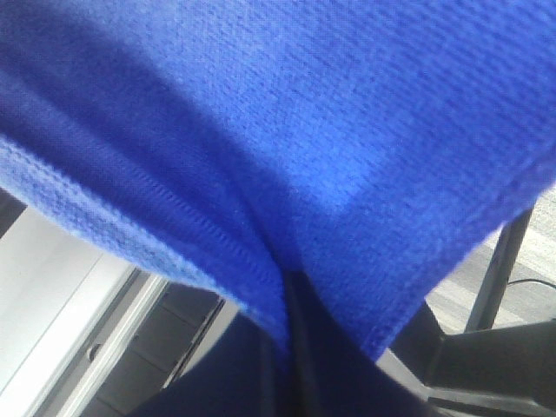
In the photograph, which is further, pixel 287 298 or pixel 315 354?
pixel 287 298

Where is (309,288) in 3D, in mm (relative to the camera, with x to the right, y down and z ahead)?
(8, 23, 106)

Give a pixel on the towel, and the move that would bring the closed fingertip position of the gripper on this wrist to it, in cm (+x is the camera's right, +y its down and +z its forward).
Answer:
(287, 114), offset (0.2, -5.1, -1.0)

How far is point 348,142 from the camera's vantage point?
0.10 meters

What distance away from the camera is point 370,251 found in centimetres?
10.8

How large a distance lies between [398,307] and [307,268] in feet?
0.08

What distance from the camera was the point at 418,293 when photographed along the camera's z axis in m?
0.10

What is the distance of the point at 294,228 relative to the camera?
0.385 ft

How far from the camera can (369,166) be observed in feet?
0.34

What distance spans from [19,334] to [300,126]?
29.1cm

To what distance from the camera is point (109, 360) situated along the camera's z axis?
33.6cm

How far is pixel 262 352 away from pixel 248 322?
0.01m

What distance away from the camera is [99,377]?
1.100 feet

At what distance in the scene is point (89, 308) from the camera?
1.080 feet

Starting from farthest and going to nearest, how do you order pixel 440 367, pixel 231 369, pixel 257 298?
pixel 440 367 → pixel 257 298 → pixel 231 369

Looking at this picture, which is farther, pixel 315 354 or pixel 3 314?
pixel 3 314

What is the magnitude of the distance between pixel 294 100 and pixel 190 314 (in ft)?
0.87

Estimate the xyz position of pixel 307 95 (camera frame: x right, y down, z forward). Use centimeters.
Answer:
(0.7, -2.4, 10.7)
